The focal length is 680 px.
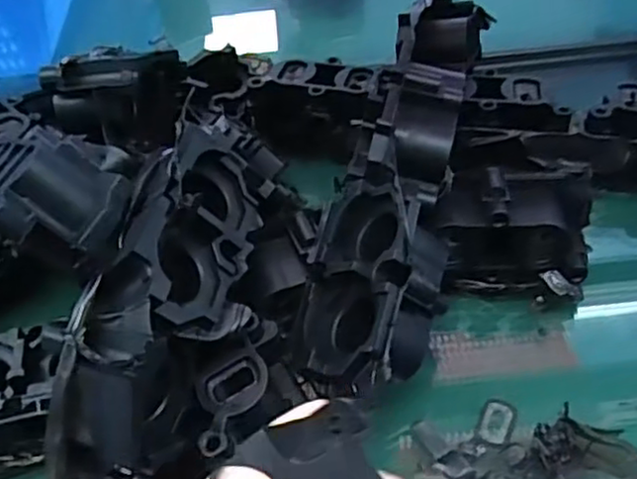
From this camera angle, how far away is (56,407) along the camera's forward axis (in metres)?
0.27

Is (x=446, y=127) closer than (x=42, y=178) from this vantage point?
No

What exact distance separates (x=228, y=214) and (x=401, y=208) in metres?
0.08

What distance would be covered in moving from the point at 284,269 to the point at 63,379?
12.9 centimetres

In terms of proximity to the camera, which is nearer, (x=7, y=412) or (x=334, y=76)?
(x=7, y=412)

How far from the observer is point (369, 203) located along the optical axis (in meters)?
0.35

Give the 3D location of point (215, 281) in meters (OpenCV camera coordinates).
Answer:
(-0.045, 0.018, 0.298)

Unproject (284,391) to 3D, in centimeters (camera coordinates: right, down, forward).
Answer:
(-1.6, 7.2, 32.4)

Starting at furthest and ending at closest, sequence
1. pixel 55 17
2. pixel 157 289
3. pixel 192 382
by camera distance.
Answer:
pixel 55 17 > pixel 192 382 > pixel 157 289

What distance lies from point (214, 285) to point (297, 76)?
210 millimetres

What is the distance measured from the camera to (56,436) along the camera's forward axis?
0.885ft

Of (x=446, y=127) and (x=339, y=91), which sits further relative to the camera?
(x=339, y=91)

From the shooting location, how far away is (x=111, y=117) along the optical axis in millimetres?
357

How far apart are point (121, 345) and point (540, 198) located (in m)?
0.23

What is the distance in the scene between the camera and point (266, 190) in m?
0.35

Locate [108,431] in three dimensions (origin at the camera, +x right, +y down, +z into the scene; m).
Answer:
(-0.080, 0.073, 0.258)

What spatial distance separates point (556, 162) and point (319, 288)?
194mm

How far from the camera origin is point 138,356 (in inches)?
10.12

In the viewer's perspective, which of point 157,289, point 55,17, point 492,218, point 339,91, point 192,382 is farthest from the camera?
point 55,17

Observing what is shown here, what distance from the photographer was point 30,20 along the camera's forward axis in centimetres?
52.7

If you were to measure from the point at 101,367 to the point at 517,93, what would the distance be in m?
0.30

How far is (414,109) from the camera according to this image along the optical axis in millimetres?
356

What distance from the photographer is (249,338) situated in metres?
0.31
